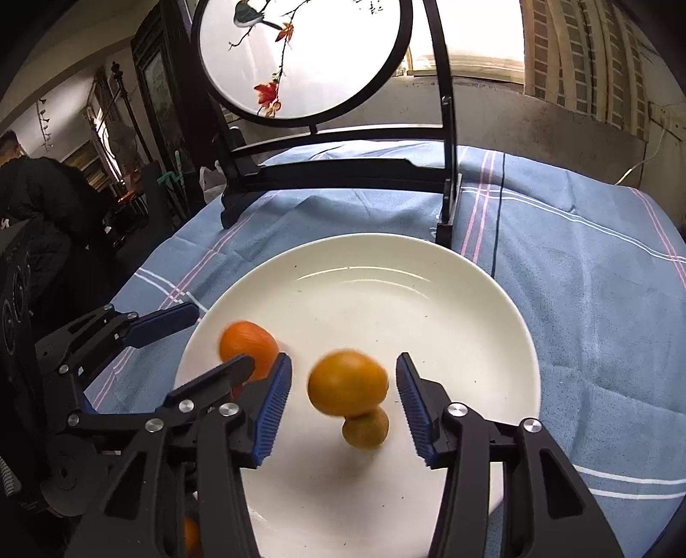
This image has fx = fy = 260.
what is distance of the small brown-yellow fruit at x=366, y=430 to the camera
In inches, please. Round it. 5 inches.
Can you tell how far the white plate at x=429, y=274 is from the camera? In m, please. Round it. 0.21 metres.
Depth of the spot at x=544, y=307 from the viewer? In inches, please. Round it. 7 inches.
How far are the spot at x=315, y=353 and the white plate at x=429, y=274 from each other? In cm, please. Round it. 11 centimetres.
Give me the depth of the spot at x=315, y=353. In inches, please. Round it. 8 inches.
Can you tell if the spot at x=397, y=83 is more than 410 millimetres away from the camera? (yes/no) Yes.
